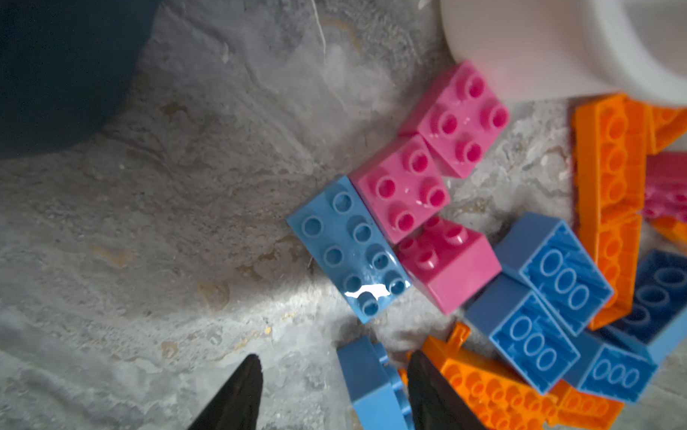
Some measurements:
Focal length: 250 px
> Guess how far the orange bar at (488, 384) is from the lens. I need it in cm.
Around 14.4cm.
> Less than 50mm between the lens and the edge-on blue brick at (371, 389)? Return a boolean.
false
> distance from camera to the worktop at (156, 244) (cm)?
It's roughly 10.4cm from the lens.
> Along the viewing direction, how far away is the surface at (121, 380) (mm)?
112mm from the camera.
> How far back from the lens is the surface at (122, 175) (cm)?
Roughly 9.6cm.
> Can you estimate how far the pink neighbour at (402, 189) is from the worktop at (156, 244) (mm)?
Around 106mm.
